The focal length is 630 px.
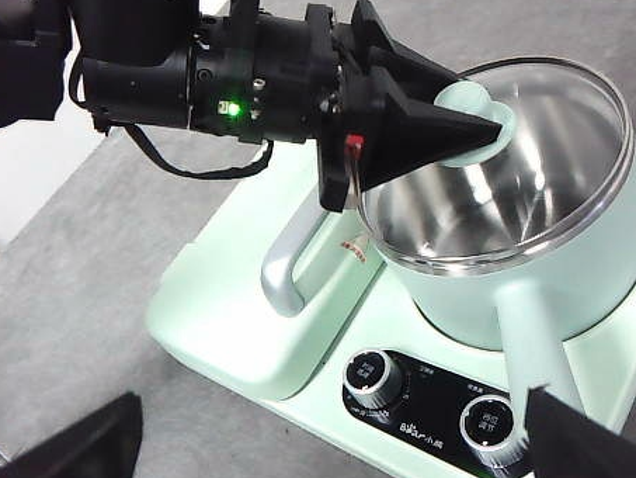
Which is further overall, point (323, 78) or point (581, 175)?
point (581, 175)

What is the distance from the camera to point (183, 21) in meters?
0.291

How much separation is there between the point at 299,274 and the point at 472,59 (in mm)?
361

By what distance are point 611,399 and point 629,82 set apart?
0.321 metres

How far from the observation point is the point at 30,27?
28.9 centimetres

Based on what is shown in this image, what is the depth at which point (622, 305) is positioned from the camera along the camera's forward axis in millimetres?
357

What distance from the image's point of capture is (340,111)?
30.4 centimetres

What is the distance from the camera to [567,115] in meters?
0.365

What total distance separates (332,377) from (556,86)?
229mm

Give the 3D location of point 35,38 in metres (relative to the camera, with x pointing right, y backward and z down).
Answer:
(-0.124, -0.287, -0.088)

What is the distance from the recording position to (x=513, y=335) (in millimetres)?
318

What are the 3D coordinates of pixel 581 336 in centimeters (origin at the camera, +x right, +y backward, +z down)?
(15.1, -35.7, 5.6)

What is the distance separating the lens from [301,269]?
0.430 m

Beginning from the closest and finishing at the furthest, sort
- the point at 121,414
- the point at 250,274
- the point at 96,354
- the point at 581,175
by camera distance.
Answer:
the point at 121,414 < the point at 581,175 < the point at 250,274 < the point at 96,354

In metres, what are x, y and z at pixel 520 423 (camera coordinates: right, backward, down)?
(0.094, -0.290, 0.086)

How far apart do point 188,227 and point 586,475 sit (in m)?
0.648

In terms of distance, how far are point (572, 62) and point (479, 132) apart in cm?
8.2

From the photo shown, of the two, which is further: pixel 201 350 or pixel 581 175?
pixel 201 350

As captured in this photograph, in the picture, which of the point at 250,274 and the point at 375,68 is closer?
the point at 375,68

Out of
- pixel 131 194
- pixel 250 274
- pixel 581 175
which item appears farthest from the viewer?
pixel 131 194

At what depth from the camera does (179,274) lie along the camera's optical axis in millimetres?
516

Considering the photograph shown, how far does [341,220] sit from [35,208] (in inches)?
50.45

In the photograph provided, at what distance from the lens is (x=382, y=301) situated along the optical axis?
44.4 centimetres
